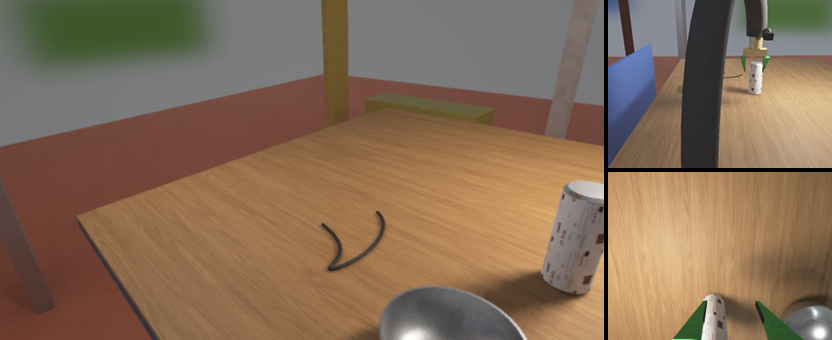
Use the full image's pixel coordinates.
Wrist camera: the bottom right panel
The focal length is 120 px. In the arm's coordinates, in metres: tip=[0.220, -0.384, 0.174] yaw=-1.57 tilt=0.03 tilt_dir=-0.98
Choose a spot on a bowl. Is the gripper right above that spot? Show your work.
Bowl: at (812, 321)
Where the gripper would land: (724, 266)
Offset right in the picture ≈ 0.230 m
Offset up in the picture ≈ -0.149 m
Picture right, in the arm's axes = (cos(yaw), sin(yaw)) = (cos(-1.57), sin(-1.57)) = (0.001, -1.000)
Picture up, in the arm's axes = (-sin(yaw), cos(yaw)) = (1.000, 0.001)
Move = offset right · picture right + offset up · picture up = 0.230 · (0.001, -1.000) + (-0.149) · (1.000, 0.001) = (-0.149, -0.230) m
Target = tip + move = (0.220, -0.384) + (-0.149, -0.230) = (0.071, -0.614) m
Distance to move = √((-0.149)² + (-0.230)²) = 0.274 m
Lined up (within 0.02 m)? 0.274 ≥ 0.02, so no
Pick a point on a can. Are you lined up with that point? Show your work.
Can: at (715, 319)
Where the gripper would land: (724, 266)
Offset right in the picture ≈ -0.021 m
Offset up in the picture ≈ -0.069 m
Picture right, in the arm's axes = (cos(yaw), sin(yaw)) = (cos(-1.57), sin(-1.57)) = (0.001, -1.000)
Picture up, in the arm's axes = (-sin(yaw), cos(yaw)) = (1.000, 0.001)
Move = offset right · picture right + offset up · picture up = -0.021 · (0.001, -1.000) + (-0.069) · (1.000, 0.001) = (-0.069, 0.021) m
Target = tip + move = (0.220, -0.384) + (-0.069, 0.021) = (0.151, -0.363) m
Distance to move = √((-0.069)² + 0.021²) = 0.072 m
Lined up (within 0.02 m)? 0.072 ≥ 0.02, so no
